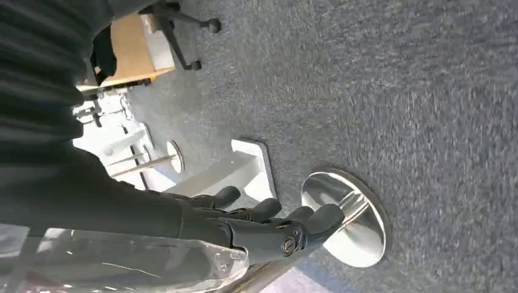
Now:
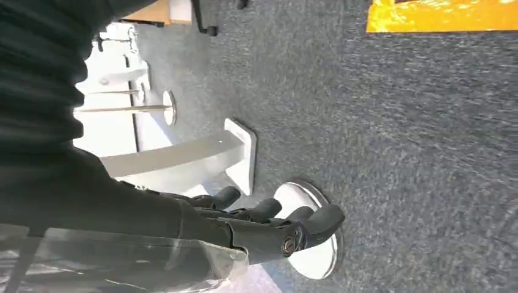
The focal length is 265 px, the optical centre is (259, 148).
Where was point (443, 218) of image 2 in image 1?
[480, 140]
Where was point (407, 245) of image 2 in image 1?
[454, 186]
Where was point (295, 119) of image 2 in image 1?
[298, 111]
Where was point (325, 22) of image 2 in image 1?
[297, 9]
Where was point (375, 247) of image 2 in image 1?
[421, 204]
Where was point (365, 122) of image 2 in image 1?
[365, 82]
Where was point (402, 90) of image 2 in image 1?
[390, 34]
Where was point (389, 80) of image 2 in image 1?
[374, 32]
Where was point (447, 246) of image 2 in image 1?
[496, 168]
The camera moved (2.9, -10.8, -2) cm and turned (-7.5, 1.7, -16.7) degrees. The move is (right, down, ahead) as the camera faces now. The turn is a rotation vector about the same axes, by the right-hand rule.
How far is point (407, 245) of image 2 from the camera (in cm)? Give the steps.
In image 1: (454, 186)
Lens distortion: small
With the camera's turn undone = (454, 186) rotated by (7.5, -1.7, 16.7) degrees = (425, 202)
Disparity in y = 202 - 245 = -43 px
Pixels from centre = 202 - 148 = 54 px
Depth = (focal length * move down - pixels from centre * move ahead) / disparity = (265 * (-10.8) - 54 * (-2)) / (-43) = (-2862 - (-108)) / (-43) = -2754 / (-43) = 64.0 cm
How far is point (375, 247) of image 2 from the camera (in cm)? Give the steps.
In image 1: (421, 204)
Lens distortion: small
With the camera's turn undone = (421, 204) rotated by (7.5, -1.7, 16.7) degrees = (389, 209)
Disparity in y = 209 - 247 = -38 px
Pixels from centre = 209 - 148 = 61 px
Depth = (focal length * move down - pixels from centre * move ahead) / disparity = (265 * (-10.8) - 61 * (-2)) / (-38) = (-2862 - (-122)) / (-38) = -2740 / (-38) = 72.1 cm
